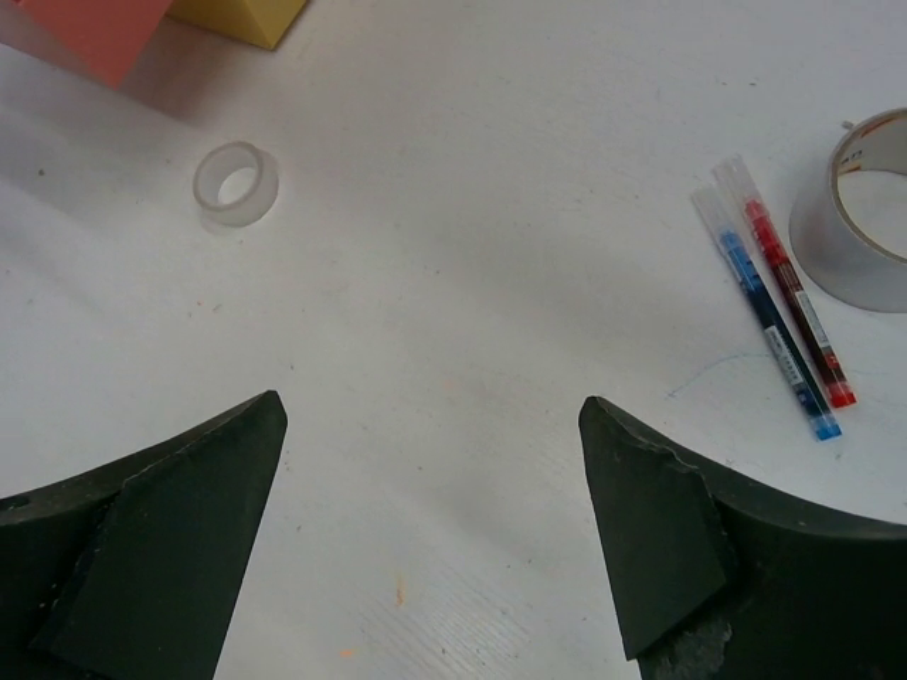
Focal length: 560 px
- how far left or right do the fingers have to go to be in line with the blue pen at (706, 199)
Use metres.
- Estimate: 0.142 m to the right.
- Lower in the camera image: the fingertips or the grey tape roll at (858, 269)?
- In the camera image, the fingertips appear lower than the grey tape roll at (858, 269).
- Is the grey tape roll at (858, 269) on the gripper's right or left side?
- For the grey tape roll at (858, 269), it's right.
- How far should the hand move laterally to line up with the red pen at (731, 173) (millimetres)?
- 155 mm to the right to line up with the red pen at (731, 173).
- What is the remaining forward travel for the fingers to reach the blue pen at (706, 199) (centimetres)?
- 17.2 cm more.
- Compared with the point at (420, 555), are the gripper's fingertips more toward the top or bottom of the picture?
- The gripper's fingertips are nearer the top of the picture than the point at (420, 555).
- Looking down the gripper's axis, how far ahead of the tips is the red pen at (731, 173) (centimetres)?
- About 18.0 cm, forward only.
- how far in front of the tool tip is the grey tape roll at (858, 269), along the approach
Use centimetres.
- 10.5 cm.
